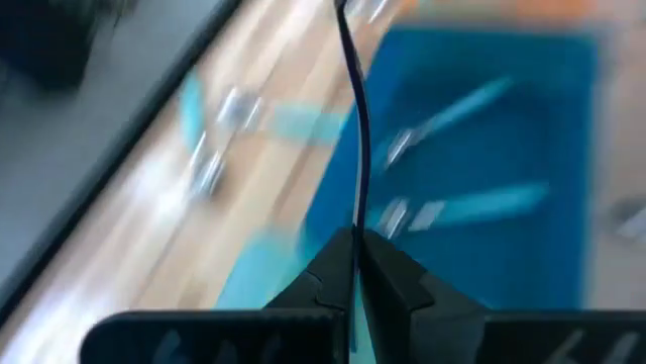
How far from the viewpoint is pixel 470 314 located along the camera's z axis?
39mm

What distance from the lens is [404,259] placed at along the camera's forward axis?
0.266ft

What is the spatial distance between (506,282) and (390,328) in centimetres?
23.9

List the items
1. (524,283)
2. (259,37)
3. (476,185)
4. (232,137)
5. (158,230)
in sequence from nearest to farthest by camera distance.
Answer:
(524,283), (476,185), (158,230), (232,137), (259,37)

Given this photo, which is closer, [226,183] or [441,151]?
[441,151]

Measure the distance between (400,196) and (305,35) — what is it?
28.1 cm

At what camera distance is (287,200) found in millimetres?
346

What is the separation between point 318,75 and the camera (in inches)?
16.45

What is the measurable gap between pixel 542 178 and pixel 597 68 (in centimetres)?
9.8

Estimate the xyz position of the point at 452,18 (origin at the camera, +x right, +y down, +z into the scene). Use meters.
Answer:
(0.159, -0.209, 0.408)

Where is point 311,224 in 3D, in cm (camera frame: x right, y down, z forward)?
(-1.1, 3.1, 26.1)

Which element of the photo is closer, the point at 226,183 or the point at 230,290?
the point at 230,290

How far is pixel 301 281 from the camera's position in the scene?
69 millimetres

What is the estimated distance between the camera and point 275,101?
0.415 meters

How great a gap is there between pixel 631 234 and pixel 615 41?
0.706 feet

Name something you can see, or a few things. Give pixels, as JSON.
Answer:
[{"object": "thin dark curved strip", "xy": [363, 152]}]

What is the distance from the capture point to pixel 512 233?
0.913 ft

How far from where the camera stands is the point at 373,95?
1.117 feet
